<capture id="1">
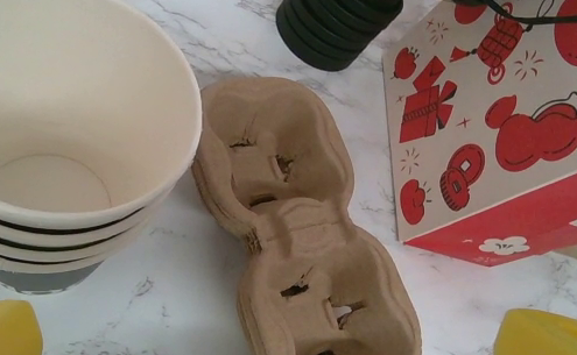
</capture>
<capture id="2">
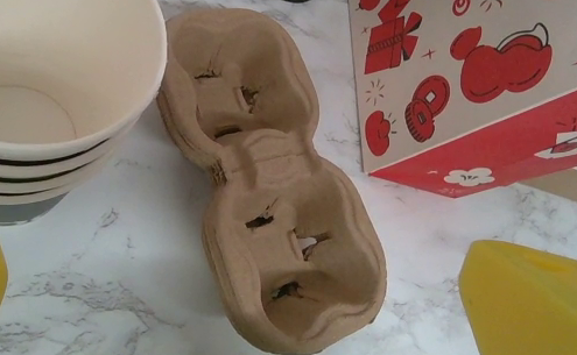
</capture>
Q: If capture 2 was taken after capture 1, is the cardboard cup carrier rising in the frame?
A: yes
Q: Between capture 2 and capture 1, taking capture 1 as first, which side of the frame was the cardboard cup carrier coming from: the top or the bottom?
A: the bottom
